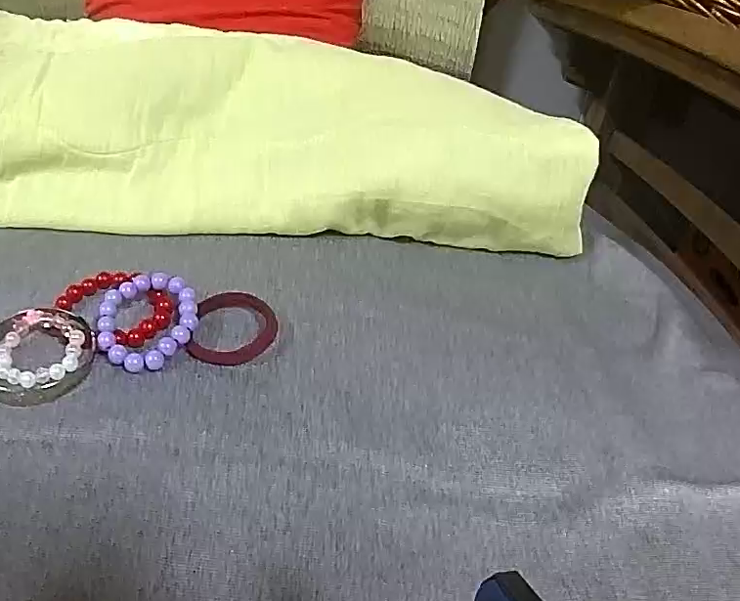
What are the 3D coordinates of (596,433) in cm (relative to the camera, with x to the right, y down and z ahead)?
(12.7, 6.6, 30.8)

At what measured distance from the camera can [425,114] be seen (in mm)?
427

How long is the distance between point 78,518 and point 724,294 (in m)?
0.903

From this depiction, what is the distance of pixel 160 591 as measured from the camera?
17.8cm

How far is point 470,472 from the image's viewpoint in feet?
0.867

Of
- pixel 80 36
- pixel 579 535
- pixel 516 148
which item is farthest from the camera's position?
pixel 80 36

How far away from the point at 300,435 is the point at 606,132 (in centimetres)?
92.8

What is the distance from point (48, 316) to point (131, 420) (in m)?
0.078

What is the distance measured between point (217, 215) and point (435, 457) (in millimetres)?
216

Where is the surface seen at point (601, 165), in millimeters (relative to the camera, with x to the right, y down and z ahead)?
(431, -252, 1029)

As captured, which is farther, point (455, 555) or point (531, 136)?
point (531, 136)

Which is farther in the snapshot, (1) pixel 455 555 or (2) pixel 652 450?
(2) pixel 652 450

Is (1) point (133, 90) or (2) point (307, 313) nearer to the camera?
(2) point (307, 313)

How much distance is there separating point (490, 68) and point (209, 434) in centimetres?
89.4

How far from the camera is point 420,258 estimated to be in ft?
1.368

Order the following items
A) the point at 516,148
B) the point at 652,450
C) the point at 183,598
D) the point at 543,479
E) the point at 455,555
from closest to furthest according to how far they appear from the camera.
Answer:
1. the point at 183,598
2. the point at 455,555
3. the point at 543,479
4. the point at 652,450
5. the point at 516,148

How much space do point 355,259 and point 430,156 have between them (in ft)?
0.301

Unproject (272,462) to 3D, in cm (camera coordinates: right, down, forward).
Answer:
(-3.9, 6.7, 23.9)

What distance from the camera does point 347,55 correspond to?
0.472 metres

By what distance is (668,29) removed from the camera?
1.696ft

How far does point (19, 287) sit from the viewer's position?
0.988 ft

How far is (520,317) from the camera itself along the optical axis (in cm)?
38.6

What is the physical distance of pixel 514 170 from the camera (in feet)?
1.381
